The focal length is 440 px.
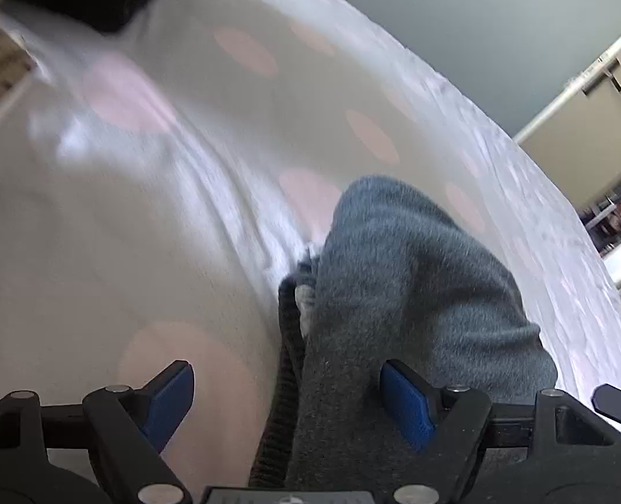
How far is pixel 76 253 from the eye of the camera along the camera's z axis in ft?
0.549

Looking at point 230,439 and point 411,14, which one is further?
point 411,14

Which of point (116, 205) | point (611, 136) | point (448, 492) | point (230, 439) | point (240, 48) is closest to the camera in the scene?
point (448, 492)

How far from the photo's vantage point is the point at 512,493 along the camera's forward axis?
0.187 ft

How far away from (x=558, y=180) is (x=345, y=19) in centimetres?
184.2

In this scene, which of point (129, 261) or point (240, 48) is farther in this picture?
point (240, 48)

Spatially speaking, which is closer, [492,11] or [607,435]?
[607,435]

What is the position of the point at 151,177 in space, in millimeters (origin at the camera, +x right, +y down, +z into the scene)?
(-84, -40, 217)

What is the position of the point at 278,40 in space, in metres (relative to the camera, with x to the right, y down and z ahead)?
(-0.033, -0.237, 0.444)

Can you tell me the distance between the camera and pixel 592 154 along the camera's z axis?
193.8 centimetres

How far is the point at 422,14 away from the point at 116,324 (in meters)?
1.858

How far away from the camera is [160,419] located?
4.10 inches

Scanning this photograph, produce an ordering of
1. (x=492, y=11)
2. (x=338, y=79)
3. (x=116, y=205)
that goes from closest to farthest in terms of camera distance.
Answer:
(x=116, y=205) → (x=338, y=79) → (x=492, y=11)

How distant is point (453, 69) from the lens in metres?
1.766

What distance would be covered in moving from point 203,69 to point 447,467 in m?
0.322

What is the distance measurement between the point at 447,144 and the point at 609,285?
0.753 metres

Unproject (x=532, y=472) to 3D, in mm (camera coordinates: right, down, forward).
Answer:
(39, 38, 61)

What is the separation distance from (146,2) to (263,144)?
171mm

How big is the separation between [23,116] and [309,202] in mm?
188

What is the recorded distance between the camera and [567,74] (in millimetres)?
1692

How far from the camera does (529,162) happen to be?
1.168 metres

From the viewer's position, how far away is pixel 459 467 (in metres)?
0.066

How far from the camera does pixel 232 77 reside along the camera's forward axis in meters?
0.331
